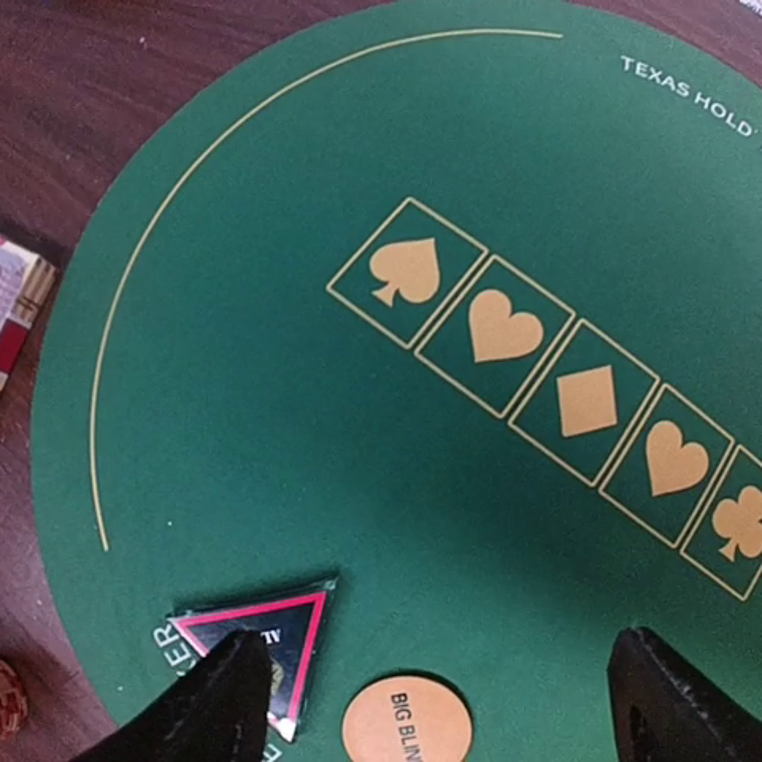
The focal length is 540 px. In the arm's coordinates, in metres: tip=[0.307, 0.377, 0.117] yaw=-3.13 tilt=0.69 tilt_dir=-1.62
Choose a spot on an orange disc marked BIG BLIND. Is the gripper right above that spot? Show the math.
Orange disc marked BIG BLIND: at (404, 718)
Going straight down, the gripper lands at: (428, 597)
Gap right in the picture ≈ -0.011 m
Gap up in the picture ≈ -0.049 m
Picture right, in the arm's axes = (cos(yaw), sin(yaw)) = (cos(-3.13), sin(-3.13)) = (-1.000, -0.012)
Picture up, in the arm's axes = (-sin(yaw), cos(yaw)) = (0.012, -1.000)
Move = gap right × picture right + gap up × picture up = -0.011 × (-1.000, -0.012) + (-0.049) × (0.012, -1.000) = (0.010, 0.049) m
Target = tip + move = (0.307, 0.377) + (0.010, 0.049) = (0.317, 0.426) m
Distance to move = √(0.010² + 0.049²) = 0.050 m
Lined up (within 0.02 m)? 0.050 ≥ 0.02, so no
